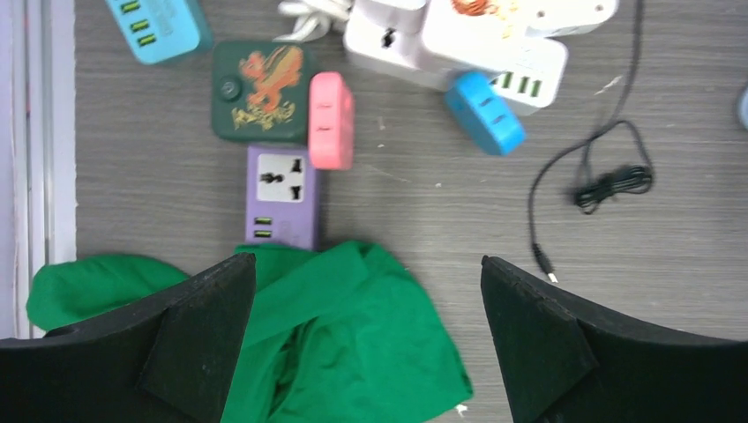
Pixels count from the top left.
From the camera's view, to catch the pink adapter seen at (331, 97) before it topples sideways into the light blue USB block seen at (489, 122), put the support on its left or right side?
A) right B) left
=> A)
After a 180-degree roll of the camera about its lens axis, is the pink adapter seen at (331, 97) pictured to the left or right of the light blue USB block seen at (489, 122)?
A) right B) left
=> A)
